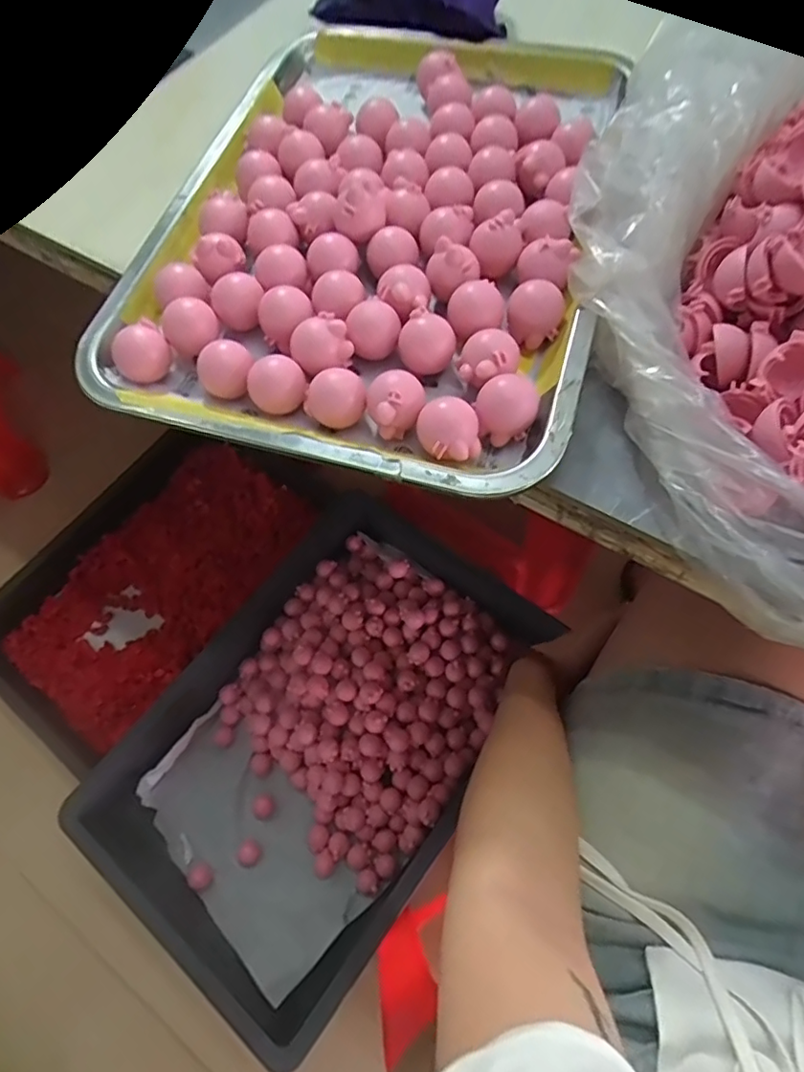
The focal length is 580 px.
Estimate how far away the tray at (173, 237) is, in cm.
34.1
